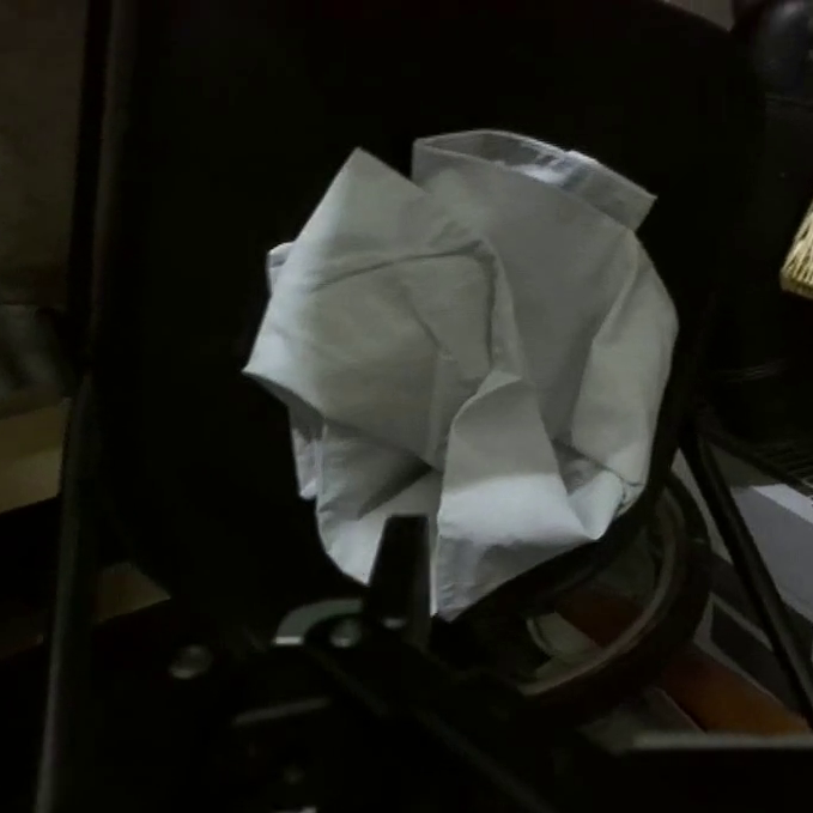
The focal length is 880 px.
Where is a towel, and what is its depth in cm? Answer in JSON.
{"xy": [462, 357], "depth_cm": 47.7}
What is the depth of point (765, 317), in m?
1.065
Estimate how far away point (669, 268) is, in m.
0.570
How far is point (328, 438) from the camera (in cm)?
48.7
